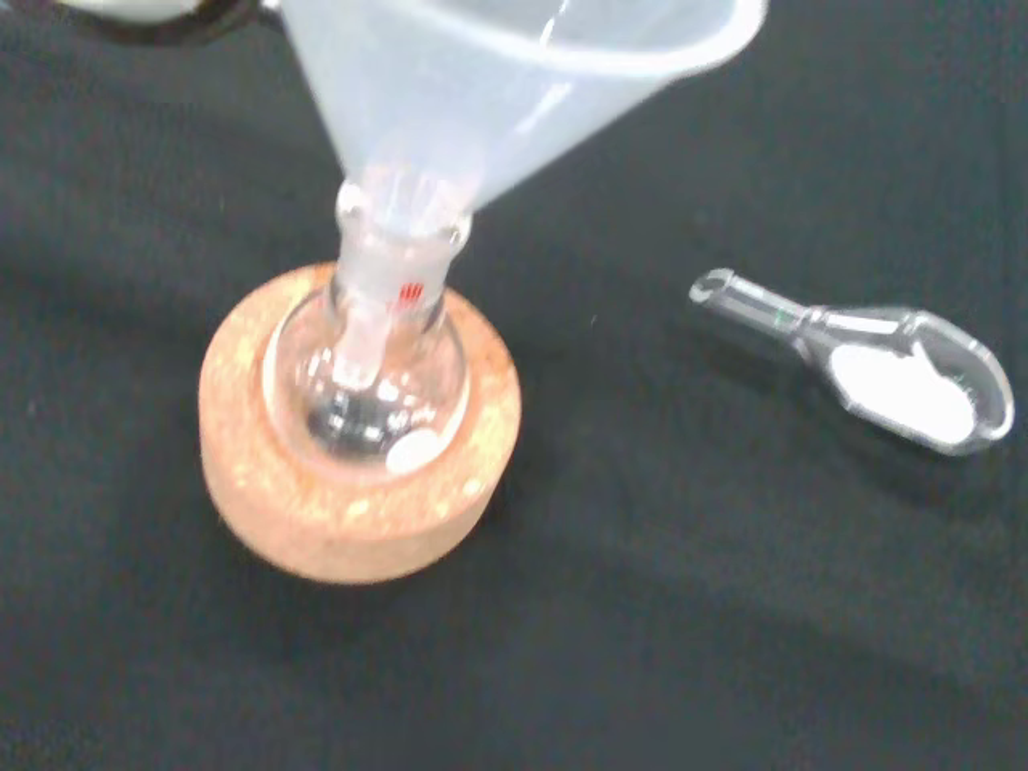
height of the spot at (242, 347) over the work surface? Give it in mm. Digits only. 31
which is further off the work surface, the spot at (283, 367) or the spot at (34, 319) spot at (283, 367)
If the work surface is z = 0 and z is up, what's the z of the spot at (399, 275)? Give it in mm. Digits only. 91
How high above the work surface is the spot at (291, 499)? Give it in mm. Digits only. 30
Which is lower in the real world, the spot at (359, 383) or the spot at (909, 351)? spot at (909, 351)
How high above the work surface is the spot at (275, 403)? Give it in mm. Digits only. 34
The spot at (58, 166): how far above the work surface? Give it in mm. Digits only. 0
